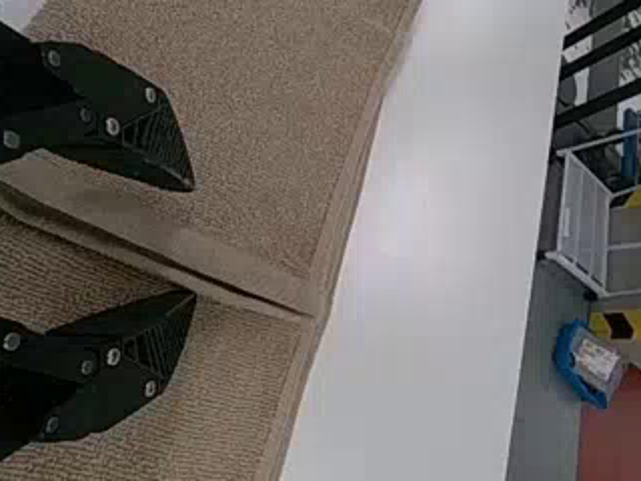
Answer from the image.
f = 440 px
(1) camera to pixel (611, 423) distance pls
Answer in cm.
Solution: Pixel (611, 423) sits about 181.7 cm away.
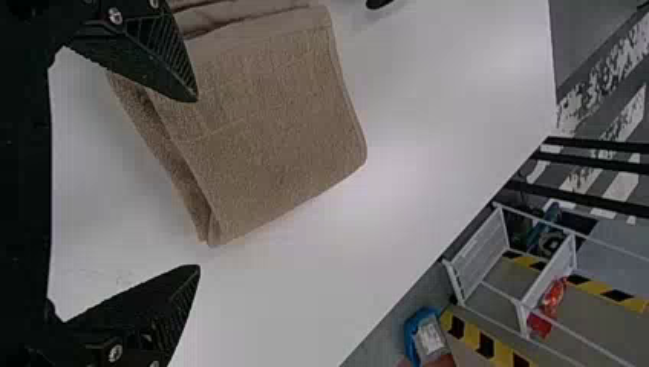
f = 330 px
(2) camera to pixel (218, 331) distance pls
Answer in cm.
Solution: Pixel (218, 331) sits about 33.2 cm away.
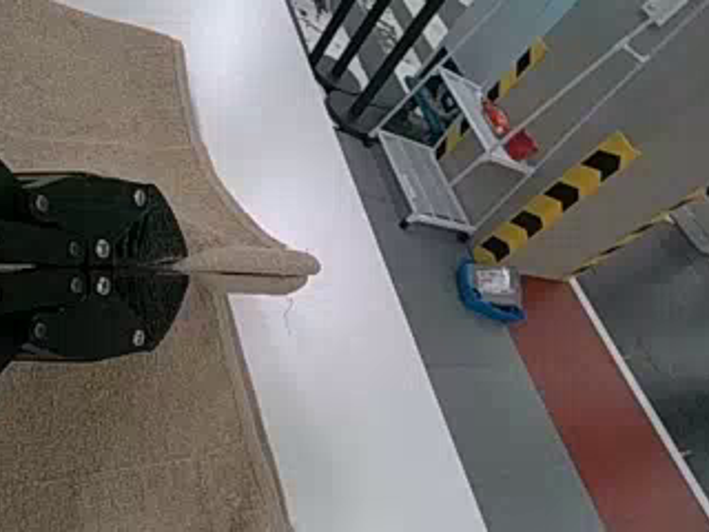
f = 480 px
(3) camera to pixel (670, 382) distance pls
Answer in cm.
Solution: Pixel (670, 382) sits about 280.4 cm away.
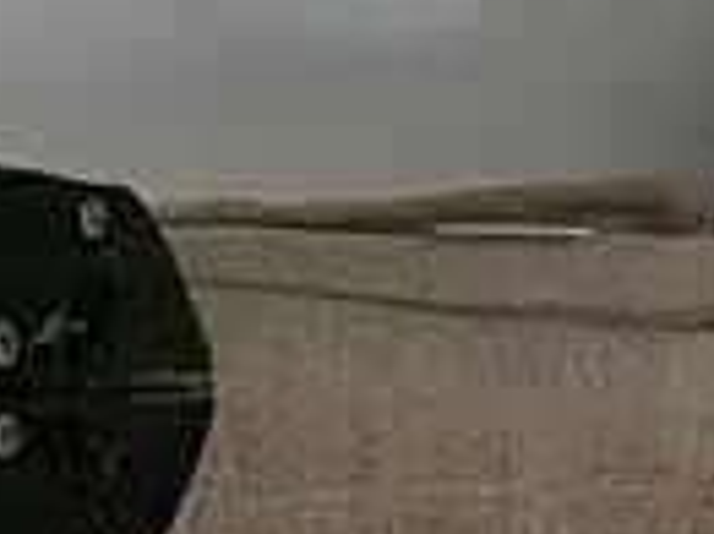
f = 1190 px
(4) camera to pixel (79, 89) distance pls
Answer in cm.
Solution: Pixel (79, 89) sits about 24.0 cm away.
